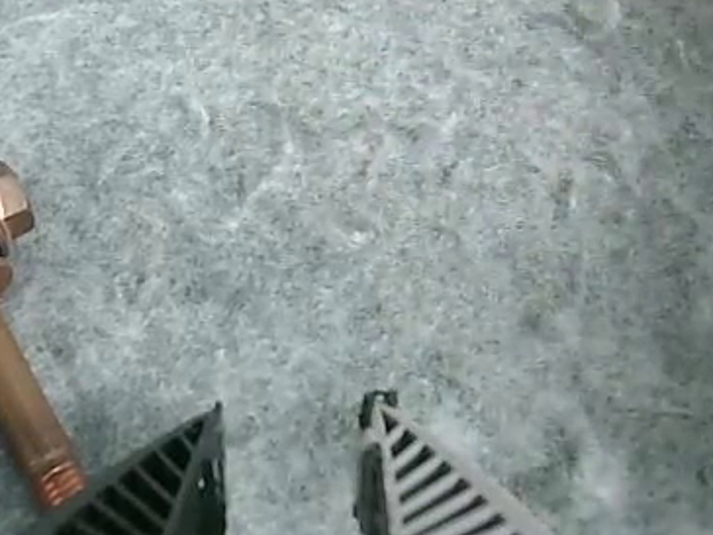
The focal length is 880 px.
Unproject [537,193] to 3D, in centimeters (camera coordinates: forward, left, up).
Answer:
(22.1, -4.4, 1.8)

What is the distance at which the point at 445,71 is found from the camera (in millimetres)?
233

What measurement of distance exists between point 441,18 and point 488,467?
0.124 meters

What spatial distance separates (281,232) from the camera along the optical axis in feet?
0.642

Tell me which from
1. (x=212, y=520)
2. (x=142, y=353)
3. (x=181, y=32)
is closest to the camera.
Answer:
(x=212, y=520)

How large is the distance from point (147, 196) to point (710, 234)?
0.138 metres

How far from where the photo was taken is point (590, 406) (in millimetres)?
194

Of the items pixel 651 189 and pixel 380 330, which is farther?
pixel 651 189

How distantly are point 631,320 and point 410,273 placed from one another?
0.053 metres

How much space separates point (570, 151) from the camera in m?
0.230

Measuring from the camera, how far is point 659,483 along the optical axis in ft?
0.620

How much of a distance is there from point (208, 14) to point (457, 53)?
0.066 meters

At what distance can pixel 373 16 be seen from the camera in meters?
0.237

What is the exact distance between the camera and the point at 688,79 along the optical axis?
256 millimetres

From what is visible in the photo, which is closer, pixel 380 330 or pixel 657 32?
pixel 380 330

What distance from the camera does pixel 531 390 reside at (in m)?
0.192

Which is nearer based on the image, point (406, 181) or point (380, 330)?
point (380, 330)

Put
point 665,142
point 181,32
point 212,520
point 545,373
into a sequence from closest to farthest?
point 212,520
point 545,373
point 181,32
point 665,142

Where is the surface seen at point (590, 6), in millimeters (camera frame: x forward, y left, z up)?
(261, -66, 74)

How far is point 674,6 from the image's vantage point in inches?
10.65

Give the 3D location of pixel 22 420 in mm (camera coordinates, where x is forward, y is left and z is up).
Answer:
(152, 59, -27)

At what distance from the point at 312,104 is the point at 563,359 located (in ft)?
0.274
